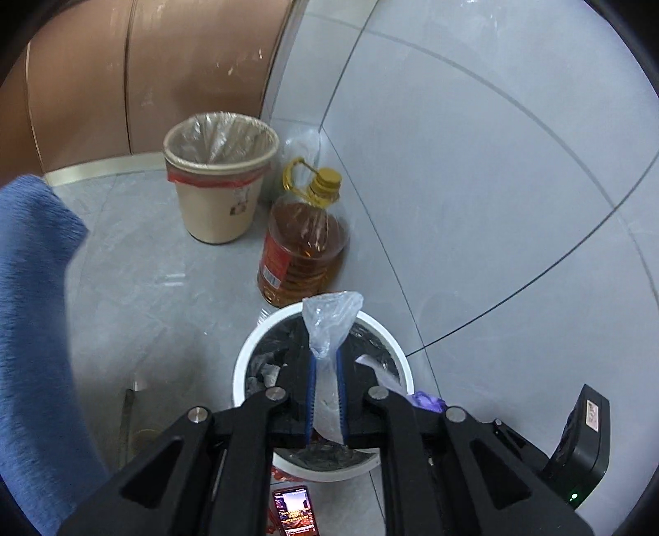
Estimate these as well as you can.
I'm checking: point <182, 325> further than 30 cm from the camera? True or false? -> True.
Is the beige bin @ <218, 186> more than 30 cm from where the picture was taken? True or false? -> True.
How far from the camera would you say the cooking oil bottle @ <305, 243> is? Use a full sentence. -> In camera coordinates, the cooking oil bottle @ <305, 243> has a depth of 45.8 cm.
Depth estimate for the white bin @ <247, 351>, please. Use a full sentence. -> The distance between the lens and the white bin @ <247, 351> is 28.8 cm.
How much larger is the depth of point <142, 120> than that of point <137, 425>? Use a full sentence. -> Taking point <137, 425> as the reference, point <142, 120> is farther away by 16.8 cm.
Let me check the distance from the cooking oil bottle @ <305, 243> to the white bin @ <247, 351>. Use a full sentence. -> The white bin @ <247, 351> lies at a distance from the cooking oil bottle @ <305, 243> of about 23.4 cm.
